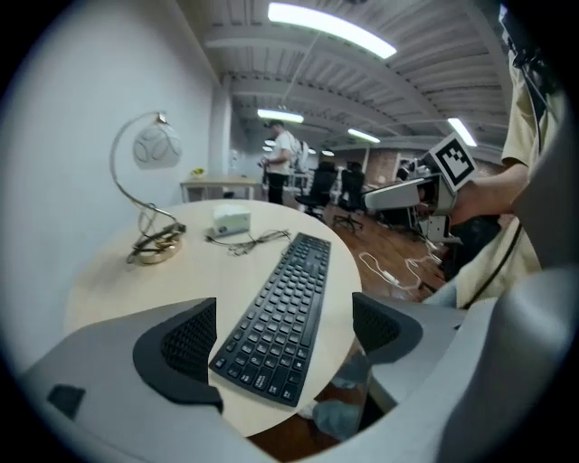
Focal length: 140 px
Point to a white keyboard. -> White keyboard not visible.
